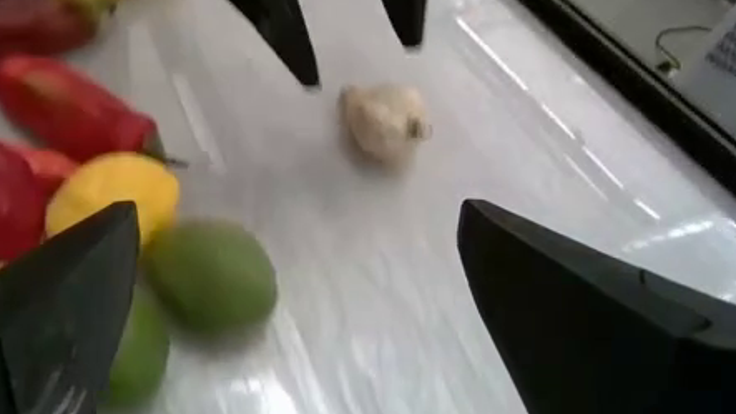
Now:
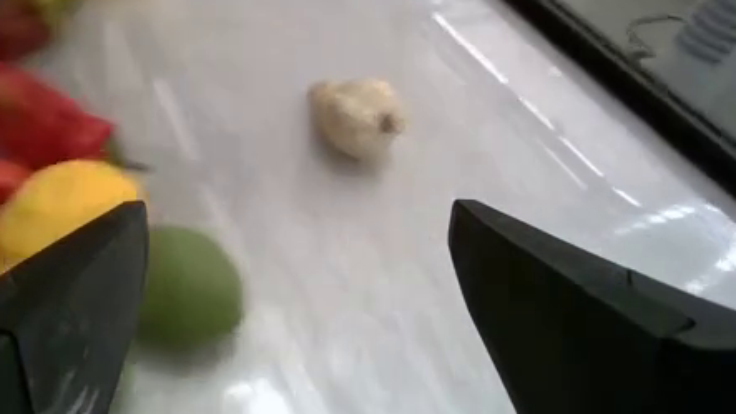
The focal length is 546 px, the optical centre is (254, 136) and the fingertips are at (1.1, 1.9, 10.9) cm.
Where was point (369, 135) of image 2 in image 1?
[397, 141]
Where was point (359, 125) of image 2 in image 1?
[388, 131]
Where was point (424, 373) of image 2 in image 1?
[445, 366]
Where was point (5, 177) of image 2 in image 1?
[56, 167]
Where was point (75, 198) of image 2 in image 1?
[120, 190]
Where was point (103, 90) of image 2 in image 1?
[144, 87]
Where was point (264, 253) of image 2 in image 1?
[295, 245]
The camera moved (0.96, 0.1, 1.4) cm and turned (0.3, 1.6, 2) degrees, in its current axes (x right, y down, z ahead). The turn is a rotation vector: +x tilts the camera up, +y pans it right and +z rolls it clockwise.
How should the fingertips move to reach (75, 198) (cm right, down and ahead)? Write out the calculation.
Match in image 1: (120, 190)
Lens distortion: small
Without the rotation = (120, 190) rotated by (-0.3, -1.6, -2) degrees = (106, 198)
Disparity in x = 106 - 75 = 31 px
Pixels from centre = 106 - 254 = -148 px
Depth = (focal length * move right - pixels from centre * move ahead) / disparity = (546 * 0.96 - (-148) * 1.4) / 31 = (524.16 - (-207.2)) / 31 = 731.36 / 31 = 23.6 cm
Right of the camera = (x - centre x) * depth / focal length = (75 - 254) * 23.6 / 546 = -7.7 cm
Down from the camera = (y - centre y) * depth / focal length = (198 - 136) * 23.6 / 546 = 2.7 cm
From the fingertips = (right, down, depth) - fingertips = (-7.7, 2.7, 23.6) - (1.1, 1.9, 10.9) = (-8.8, 0.8, 12.7) cm
If I closed now, would that point be between the fingertips? no
